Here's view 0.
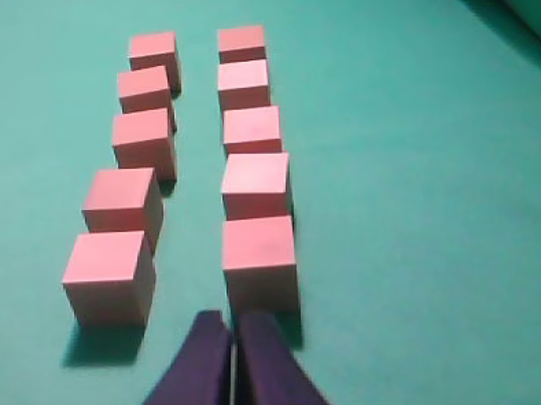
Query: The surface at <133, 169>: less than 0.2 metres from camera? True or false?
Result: false
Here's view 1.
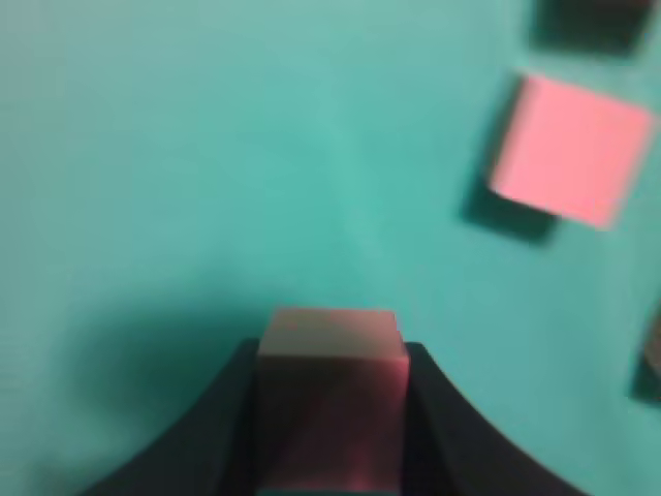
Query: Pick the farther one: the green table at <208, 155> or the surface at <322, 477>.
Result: The green table at <208, 155> is the more distant one.
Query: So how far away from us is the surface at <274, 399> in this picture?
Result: About 0.097 metres.
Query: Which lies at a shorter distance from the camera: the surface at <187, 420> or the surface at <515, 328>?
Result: The nearer one is the surface at <187, 420>.
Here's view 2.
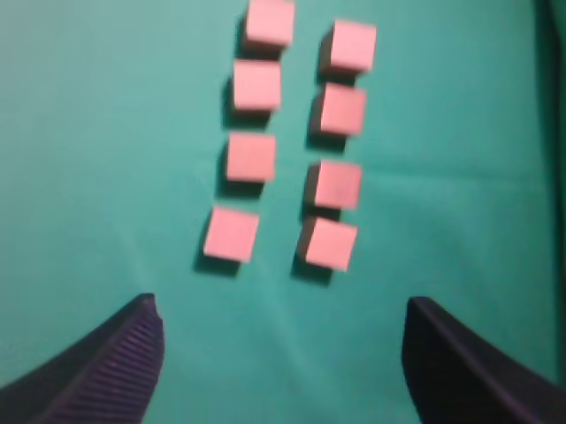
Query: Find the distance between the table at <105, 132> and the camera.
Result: 0.292 metres, roughly.
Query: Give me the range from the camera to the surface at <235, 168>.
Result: That's 0.279 metres.
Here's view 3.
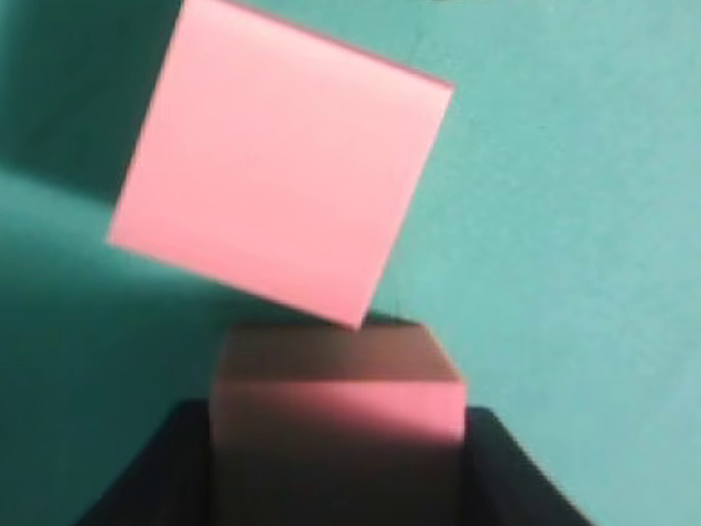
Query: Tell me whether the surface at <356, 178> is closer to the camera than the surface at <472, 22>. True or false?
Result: true
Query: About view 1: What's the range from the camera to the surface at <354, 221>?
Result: It's 0.187 metres away.
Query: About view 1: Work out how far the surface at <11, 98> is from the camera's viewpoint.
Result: About 0.183 metres from the camera.
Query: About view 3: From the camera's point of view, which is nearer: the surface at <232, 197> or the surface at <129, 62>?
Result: The surface at <232, 197>, by the look of it.
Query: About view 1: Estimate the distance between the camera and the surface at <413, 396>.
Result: Somewhere near 0.093 metres.
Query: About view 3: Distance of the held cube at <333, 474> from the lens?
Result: Close to 0.105 metres.
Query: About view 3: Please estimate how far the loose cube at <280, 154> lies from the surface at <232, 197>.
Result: About 0.007 metres apart.
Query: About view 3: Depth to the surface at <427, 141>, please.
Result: Depth: 0.097 metres.
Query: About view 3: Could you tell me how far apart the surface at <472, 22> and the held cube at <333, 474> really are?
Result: Roughly 0.064 metres in a straight line.
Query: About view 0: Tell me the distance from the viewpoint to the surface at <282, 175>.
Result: The depth is 0.319 metres.
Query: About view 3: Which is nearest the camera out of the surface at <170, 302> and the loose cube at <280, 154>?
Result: The loose cube at <280, 154> sits closer.
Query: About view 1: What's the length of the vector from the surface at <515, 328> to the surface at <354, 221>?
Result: About 0.072 metres, straight-line.
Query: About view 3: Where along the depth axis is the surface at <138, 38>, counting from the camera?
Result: The depth is 0.121 metres.
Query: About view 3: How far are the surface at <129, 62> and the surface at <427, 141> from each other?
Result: Around 0.048 metres, point to point.
